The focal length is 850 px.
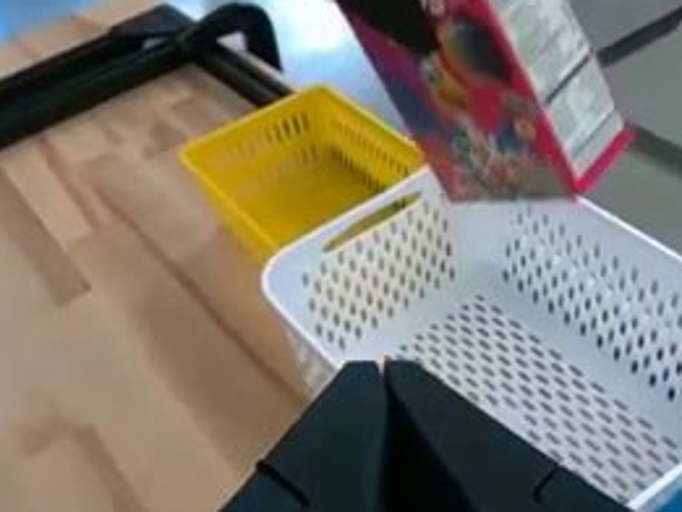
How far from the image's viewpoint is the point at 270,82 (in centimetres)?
65.5

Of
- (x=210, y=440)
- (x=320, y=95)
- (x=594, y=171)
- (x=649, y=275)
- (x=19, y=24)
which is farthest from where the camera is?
(x=19, y=24)

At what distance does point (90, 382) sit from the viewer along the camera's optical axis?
47.3 cm

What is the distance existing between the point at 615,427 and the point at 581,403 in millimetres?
20

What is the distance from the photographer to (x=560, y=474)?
0.074 meters

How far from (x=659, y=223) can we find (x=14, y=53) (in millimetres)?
1375

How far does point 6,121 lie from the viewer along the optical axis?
662mm

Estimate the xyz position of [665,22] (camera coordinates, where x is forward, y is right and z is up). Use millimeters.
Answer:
(2324, 878, 634)

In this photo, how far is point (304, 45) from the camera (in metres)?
2.498

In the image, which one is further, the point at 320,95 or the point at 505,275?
the point at 320,95

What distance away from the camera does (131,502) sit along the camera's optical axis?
0.411m

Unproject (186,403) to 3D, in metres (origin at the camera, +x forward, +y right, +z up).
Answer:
(0.453, -0.083, -0.079)

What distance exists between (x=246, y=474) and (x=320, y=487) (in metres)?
0.359

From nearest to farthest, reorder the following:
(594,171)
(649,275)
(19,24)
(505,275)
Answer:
(594,171)
(649,275)
(505,275)
(19,24)

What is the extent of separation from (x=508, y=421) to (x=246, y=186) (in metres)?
0.240

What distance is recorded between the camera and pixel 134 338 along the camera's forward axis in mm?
494

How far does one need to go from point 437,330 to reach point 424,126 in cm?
14.9

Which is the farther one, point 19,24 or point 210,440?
point 19,24

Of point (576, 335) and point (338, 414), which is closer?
point (338, 414)

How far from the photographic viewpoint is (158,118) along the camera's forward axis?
667 millimetres

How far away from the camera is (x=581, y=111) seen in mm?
315

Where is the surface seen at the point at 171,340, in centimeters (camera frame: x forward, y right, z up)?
(48.9, -9.8, -4.9)

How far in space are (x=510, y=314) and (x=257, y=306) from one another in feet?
0.478
